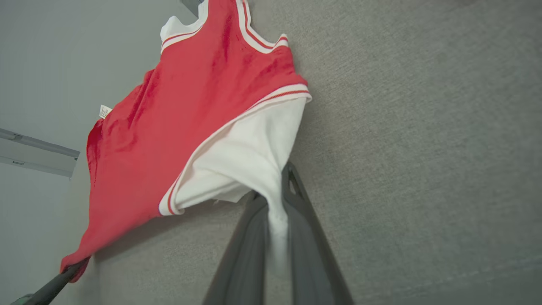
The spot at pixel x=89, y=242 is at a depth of 0.281 metres.
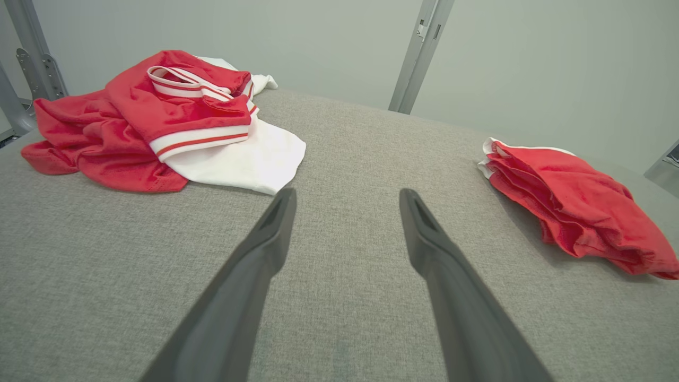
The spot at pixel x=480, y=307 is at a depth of 0.059 metres.
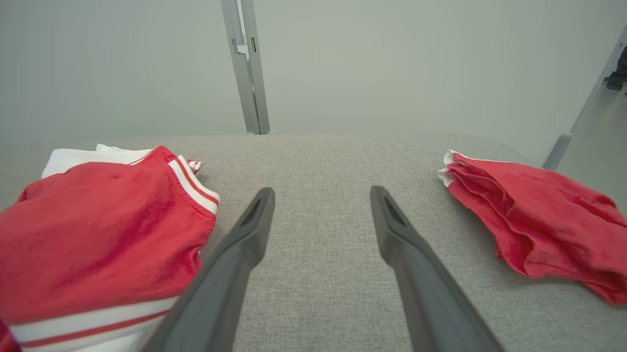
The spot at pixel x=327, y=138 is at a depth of 0.435 metres.
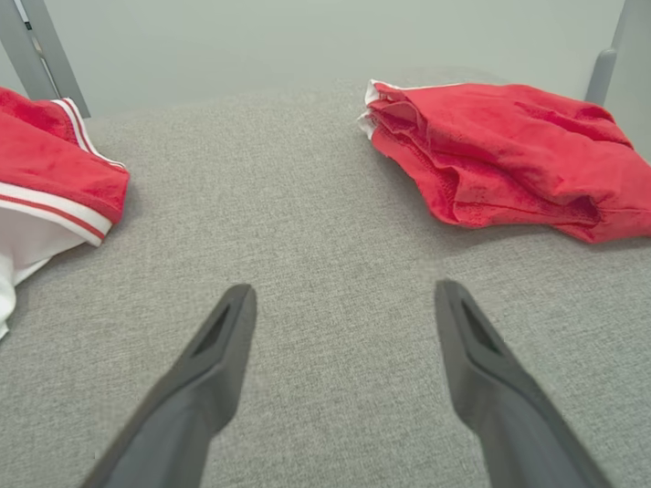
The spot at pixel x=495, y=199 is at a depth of 0.238 metres.
